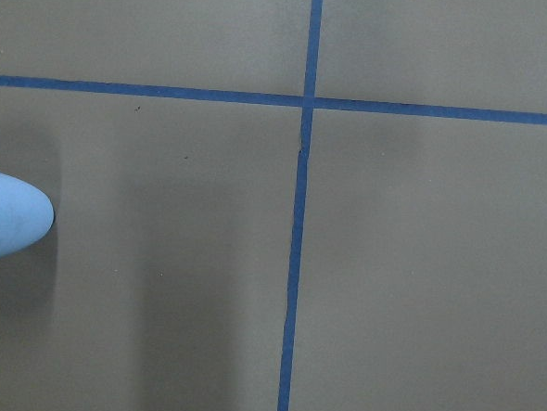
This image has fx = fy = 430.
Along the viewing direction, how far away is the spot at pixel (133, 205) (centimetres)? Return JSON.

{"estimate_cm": 40.7}

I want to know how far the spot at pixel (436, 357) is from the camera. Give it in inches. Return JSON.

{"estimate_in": 15.4}

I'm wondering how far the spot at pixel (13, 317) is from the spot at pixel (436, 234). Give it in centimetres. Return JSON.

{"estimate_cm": 40.5}

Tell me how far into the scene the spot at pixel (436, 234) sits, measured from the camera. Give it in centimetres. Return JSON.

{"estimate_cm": 39.3}

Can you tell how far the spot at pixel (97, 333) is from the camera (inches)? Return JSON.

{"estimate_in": 16.0}

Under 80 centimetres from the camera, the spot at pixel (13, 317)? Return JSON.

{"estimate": true}

